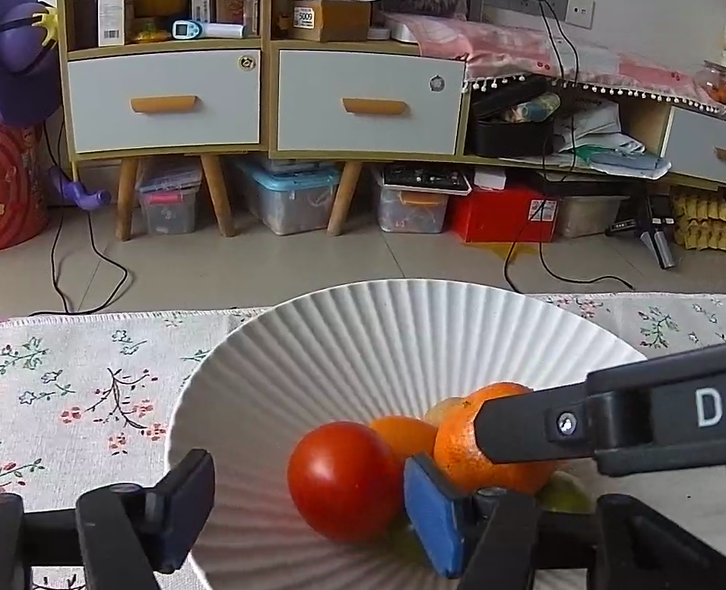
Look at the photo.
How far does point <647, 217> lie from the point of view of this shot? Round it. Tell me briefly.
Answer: Roughly 49 inches.
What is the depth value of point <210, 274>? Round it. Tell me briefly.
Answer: Roughly 39 inches.
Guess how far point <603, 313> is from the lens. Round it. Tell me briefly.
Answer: Somewhere near 13 inches.
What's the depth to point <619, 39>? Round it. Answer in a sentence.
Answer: It's about 51 inches away.
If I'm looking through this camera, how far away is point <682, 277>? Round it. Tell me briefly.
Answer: Looks like 47 inches.
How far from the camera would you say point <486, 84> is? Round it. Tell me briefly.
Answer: Approximately 41 inches.
